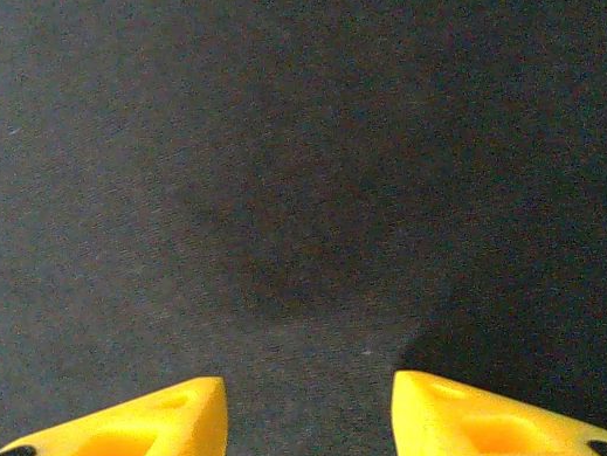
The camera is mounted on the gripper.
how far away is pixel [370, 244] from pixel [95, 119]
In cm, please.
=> Best guess: 7.8 cm.
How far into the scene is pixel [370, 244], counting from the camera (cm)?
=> Close to 9.4 cm.
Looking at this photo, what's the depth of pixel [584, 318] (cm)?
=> Roughly 8.0 cm from the viewpoint.
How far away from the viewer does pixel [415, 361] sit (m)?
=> Around 0.095 m.
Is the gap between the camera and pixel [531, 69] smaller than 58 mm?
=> No
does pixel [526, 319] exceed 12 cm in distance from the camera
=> No
